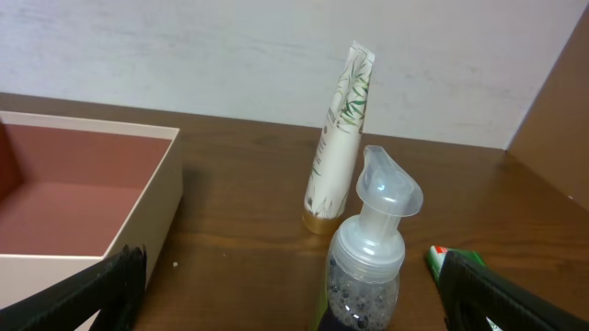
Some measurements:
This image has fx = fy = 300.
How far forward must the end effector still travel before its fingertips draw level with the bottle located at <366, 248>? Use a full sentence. Counting only the direction the gripper points, the bottle located at <366, 248> is ahead of the jaw tips by 6.0 centimeters.
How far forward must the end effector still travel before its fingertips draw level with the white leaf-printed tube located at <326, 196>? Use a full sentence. Counting only the direction the gripper points, the white leaf-printed tube located at <326, 196> is ahead of the jaw tips by 21.1 centimeters.
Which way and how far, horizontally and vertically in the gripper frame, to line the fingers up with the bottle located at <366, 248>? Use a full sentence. The alignment correction needed for the bottle located at <366, 248> in the end effector's frame is 4.1 centimeters to the right and 4.1 centimeters down.
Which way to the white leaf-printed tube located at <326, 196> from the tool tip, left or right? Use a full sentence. To bring the tool in line with the white leaf-printed tube located at <326, 196>, nudge it right.
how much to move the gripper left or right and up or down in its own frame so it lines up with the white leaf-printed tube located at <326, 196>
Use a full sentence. Aligning the claw with the white leaf-printed tube located at <326, 196> in gripper coordinates takes 3.6 centimeters to the right and 9.6 centimeters down.
